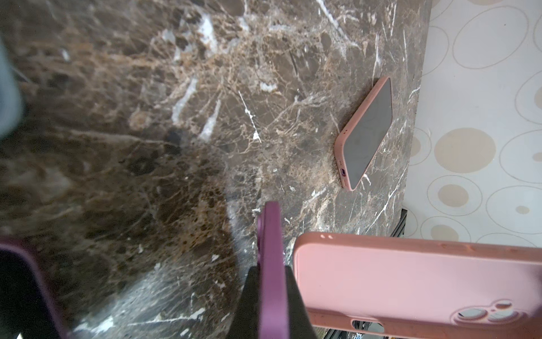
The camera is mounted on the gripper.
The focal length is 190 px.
Input: please estimate depth for the bench at (x=205, y=87)
Report lengths in inches. Number only.
Output: 4.0
Input: please estimate depth for the purple case at (x=270, y=229)
Report lengths in inches. Number only.
Output: 3.1
Input: What depth does the camera see the point at (x=281, y=202) at? Report lengths in inches. Number only.
Output: 6.2
Input: the camera and the point at (x=154, y=77) less than 7 inches apart?
Output: Yep.
Input: What is the depth value of the point at (x=129, y=328)? Report lengths in inches. Number only.
Output: 3.7
